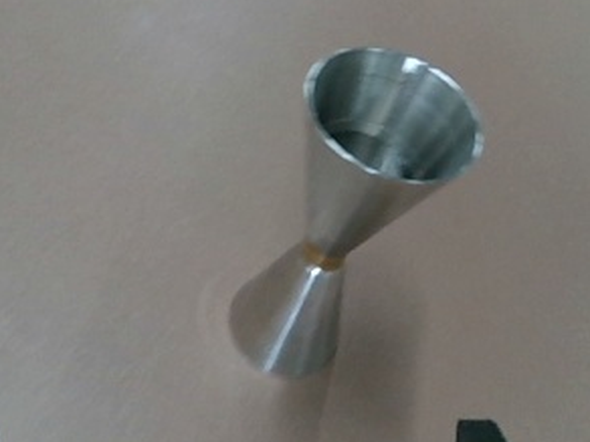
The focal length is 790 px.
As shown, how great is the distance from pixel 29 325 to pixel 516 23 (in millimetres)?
317

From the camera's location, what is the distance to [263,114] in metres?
0.347

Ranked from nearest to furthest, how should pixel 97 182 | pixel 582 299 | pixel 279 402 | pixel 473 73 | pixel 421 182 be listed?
pixel 421 182
pixel 279 402
pixel 97 182
pixel 582 299
pixel 473 73

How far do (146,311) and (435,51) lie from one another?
0.217 metres

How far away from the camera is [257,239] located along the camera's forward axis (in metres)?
0.308

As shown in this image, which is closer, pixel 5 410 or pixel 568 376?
pixel 5 410

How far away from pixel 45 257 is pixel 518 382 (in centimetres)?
18.0

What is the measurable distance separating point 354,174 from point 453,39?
0.251 meters

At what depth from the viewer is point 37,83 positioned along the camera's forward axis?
322 millimetres

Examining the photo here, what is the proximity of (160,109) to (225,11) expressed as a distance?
3.06 inches

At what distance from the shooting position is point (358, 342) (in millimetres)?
294

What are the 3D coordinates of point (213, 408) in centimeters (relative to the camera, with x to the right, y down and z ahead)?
(-2.7, 6.1, 26.4)

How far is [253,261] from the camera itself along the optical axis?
30.2 centimetres

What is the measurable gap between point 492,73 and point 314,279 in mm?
194

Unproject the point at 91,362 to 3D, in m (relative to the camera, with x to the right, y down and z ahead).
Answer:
(-0.067, 0.046, 0.261)

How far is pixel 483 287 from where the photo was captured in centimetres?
32.4

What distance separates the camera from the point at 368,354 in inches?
11.50

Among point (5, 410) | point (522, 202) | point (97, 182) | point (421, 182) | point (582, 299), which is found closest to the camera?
point (421, 182)

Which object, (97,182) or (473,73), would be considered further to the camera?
(473,73)

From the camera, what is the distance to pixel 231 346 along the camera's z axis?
27.9cm

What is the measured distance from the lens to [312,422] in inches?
10.68

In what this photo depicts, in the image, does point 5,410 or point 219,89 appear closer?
point 5,410

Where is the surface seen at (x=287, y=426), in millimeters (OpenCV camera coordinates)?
(-3, 68, 268)
